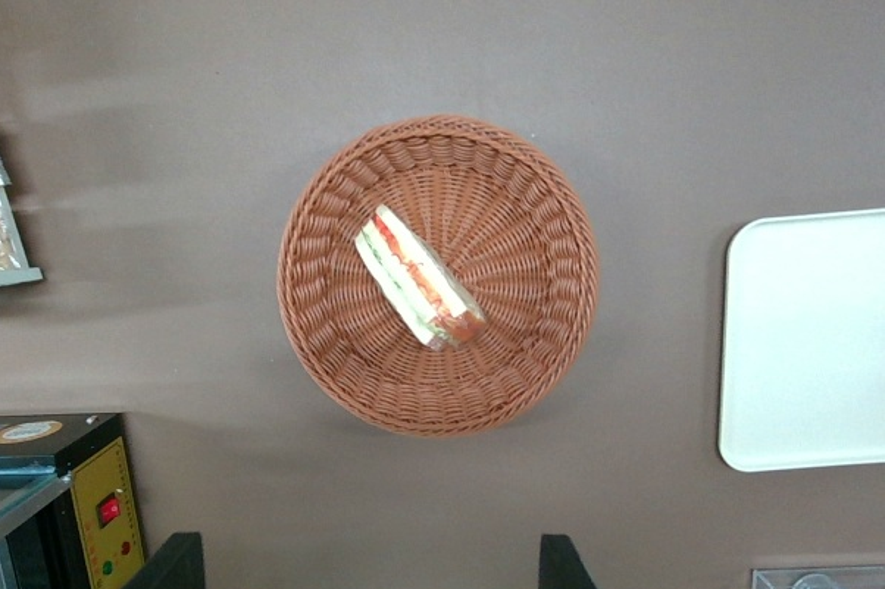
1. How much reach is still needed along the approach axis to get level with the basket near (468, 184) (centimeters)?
40.9 cm
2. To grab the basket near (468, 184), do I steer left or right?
right
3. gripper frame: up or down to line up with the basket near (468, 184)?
up
